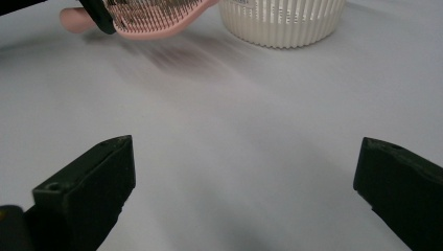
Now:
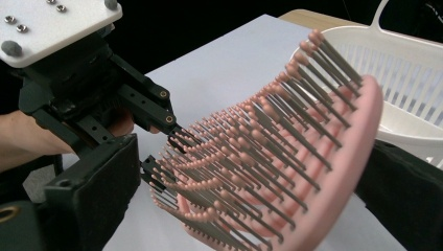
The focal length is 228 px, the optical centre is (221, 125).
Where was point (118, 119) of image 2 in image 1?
out of view
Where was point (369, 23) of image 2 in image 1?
out of view
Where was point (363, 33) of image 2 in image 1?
out of view
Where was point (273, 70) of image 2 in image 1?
out of view
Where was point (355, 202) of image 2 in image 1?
[266, 52]
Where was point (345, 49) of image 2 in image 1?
out of view
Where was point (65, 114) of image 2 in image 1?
out of view
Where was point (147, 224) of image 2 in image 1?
[78, 91]
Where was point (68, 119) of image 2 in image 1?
out of view
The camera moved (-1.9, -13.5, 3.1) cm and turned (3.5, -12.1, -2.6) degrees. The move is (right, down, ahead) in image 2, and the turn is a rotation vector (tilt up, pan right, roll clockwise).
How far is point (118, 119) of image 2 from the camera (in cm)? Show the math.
Match in image 1: out of view, so can't triangulate
Estimated depth ≈ 18.7 cm
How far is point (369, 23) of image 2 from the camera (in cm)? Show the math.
Match in image 1: out of view, so can't triangulate
Estimated depth ≈ 115.7 cm
